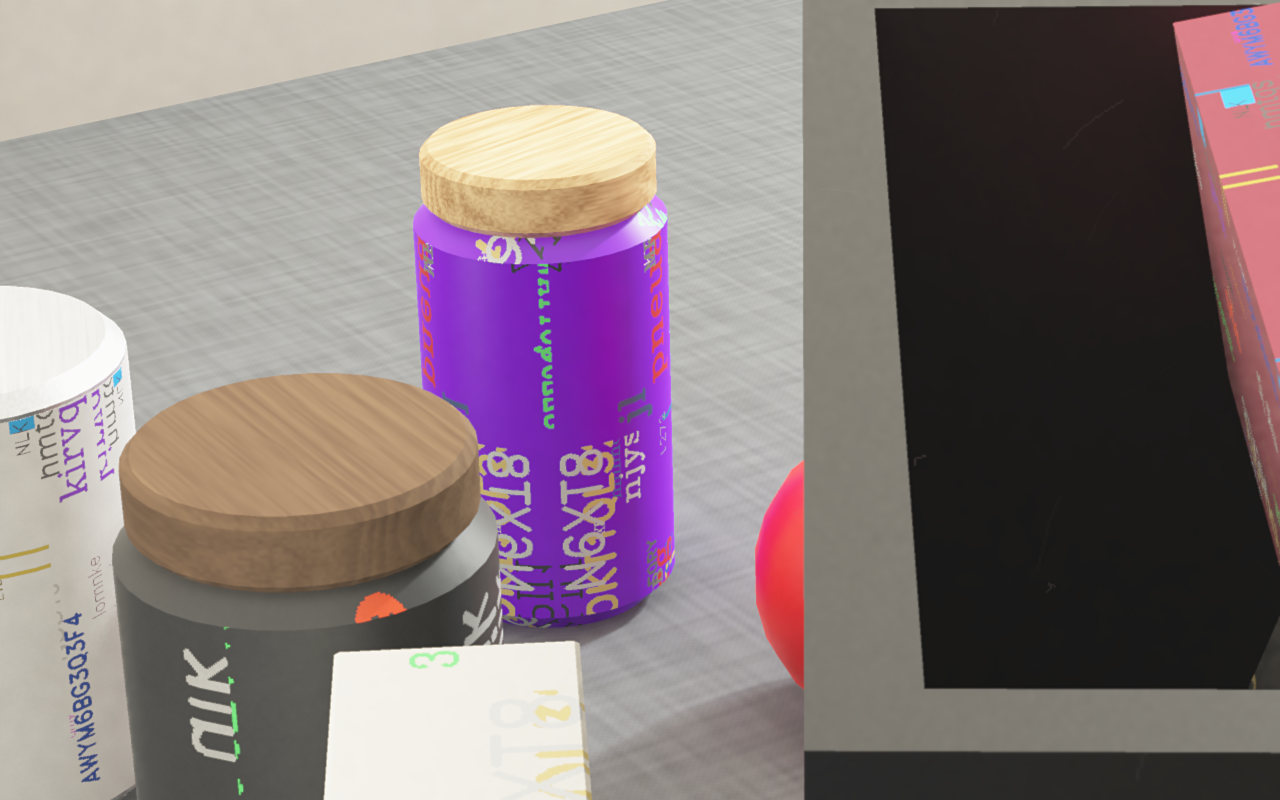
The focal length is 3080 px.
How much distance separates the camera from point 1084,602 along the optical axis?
1.892 feet

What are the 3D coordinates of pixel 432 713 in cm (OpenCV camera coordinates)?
(-3.0, 4.5, 44.5)

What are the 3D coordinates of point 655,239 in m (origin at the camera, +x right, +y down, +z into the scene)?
(0.004, -0.040, 0.759)

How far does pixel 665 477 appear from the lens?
789mm

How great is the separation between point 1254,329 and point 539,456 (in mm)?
348

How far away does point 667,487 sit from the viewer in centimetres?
79.2

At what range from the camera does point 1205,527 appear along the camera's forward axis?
56.9cm

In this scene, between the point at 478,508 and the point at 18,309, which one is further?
the point at 18,309

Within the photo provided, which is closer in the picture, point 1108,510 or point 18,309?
point 1108,510

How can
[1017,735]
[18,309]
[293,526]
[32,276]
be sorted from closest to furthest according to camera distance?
[1017,735], [293,526], [18,309], [32,276]

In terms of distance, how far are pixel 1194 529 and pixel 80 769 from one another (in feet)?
0.890

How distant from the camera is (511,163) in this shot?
2.456ft

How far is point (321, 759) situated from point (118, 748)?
16.8cm

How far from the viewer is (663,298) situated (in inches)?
30.32

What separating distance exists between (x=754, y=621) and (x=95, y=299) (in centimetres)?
30.7

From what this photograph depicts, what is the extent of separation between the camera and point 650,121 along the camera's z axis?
1146mm

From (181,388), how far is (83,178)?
0.646ft

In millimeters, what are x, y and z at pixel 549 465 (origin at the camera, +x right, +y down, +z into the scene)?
(-22, 16, 764)

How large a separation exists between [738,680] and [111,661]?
158 millimetres

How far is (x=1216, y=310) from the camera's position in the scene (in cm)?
55.1

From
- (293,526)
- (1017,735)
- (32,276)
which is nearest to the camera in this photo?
(1017,735)

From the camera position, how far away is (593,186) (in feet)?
2.430

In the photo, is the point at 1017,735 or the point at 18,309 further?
the point at 18,309
